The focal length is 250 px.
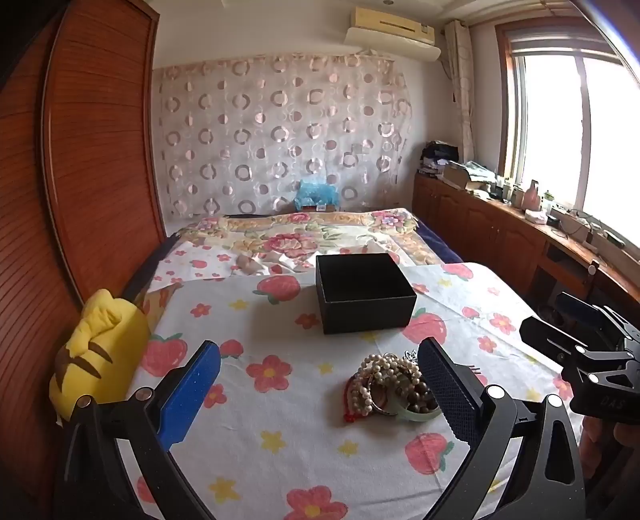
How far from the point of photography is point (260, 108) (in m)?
1.659

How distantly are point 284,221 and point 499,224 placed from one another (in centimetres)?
136.4

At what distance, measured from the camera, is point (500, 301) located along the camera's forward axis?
0.382 metres

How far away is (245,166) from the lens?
6.203ft

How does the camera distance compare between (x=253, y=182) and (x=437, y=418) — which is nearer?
(x=437, y=418)

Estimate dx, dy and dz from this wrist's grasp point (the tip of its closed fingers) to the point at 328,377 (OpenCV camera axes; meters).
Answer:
(0.011, 0.089, 0.139)

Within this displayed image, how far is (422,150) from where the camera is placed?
202.7cm

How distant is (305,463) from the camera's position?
0.178 m

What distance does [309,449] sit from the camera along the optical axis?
0.193m

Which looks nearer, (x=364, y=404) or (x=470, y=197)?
(x=364, y=404)

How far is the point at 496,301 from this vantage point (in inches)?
15.14

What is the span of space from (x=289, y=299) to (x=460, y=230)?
1.711 metres

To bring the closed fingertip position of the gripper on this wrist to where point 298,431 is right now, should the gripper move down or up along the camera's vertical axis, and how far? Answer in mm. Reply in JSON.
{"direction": "down", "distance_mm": 125}

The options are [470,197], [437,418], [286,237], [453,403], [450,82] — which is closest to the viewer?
[453,403]

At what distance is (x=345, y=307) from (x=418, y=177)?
2.238 m

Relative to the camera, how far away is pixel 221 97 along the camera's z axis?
1535 millimetres

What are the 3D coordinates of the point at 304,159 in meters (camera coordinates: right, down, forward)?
(-0.130, -0.976, 1.974)

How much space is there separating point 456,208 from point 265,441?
76.76 inches

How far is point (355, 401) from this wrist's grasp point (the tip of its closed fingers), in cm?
14.7

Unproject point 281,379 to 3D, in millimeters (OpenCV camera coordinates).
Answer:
(-45, 125, 266)

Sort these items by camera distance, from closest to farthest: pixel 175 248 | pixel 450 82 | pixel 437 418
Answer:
1. pixel 437 418
2. pixel 175 248
3. pixel 450 82

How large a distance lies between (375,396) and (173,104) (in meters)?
2.371

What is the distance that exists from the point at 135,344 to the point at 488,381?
708 millimetres

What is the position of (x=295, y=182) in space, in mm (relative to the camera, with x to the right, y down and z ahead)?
(-217, -790, 2065)

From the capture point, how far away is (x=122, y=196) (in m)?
0.760

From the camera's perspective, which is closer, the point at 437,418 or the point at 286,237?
the point at 437,418

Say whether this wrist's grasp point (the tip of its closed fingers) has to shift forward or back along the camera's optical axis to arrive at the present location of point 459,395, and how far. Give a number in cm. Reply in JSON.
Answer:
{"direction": "back", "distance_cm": 6.4}
